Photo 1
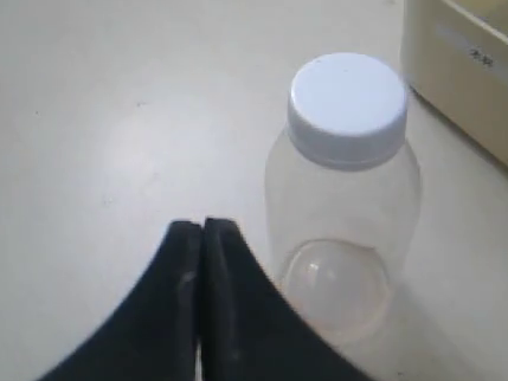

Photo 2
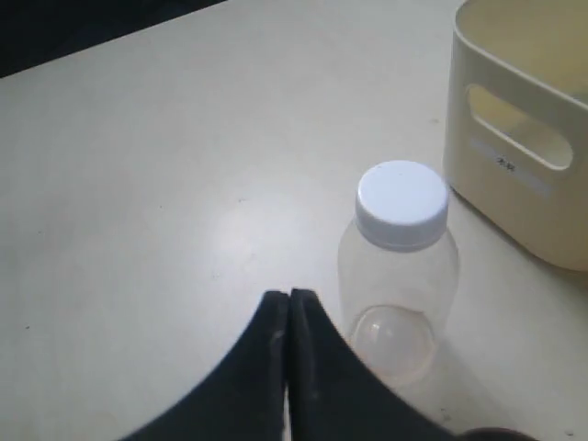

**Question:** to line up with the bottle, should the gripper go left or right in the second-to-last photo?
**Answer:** Right.

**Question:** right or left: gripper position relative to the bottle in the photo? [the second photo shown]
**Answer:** Left.

